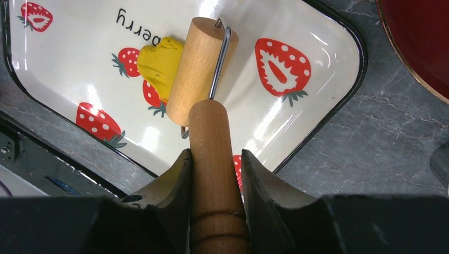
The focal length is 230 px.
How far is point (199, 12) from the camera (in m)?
0.207
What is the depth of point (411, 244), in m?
0.030
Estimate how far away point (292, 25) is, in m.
0.191
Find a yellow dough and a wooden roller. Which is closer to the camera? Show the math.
Yellow dough: pixel (159, 57), depth ≈ 23.2 cm
Wooden roller: pixel (190, 87), depth ≈ 19.9 cm
Depths: 19.9 < 23.2
Answer: wooden roller
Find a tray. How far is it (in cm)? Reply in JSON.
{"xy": [292, 79], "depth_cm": 21.1}
